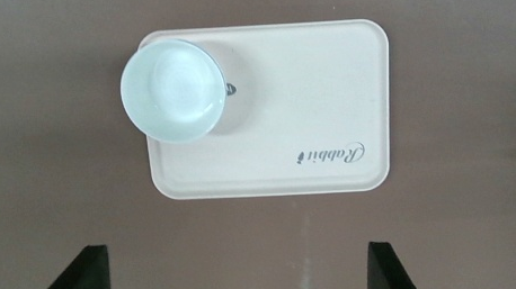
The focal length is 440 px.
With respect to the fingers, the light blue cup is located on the left.
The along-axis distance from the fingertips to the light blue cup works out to 373 millimeters.
